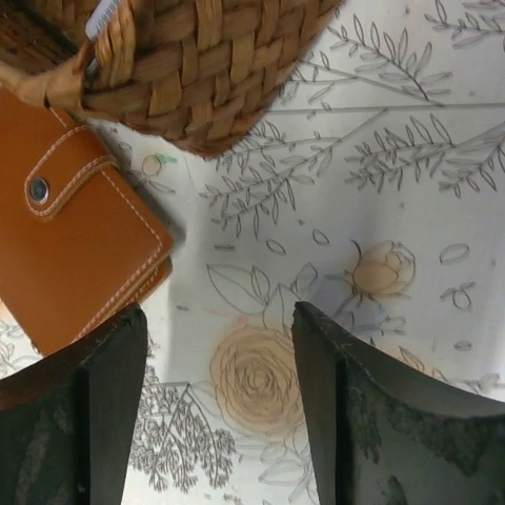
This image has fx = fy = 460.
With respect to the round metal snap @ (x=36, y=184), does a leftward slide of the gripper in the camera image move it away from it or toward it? Toward it.
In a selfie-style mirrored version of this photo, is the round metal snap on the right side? Yes.
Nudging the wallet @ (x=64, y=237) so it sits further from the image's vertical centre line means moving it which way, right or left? Left.
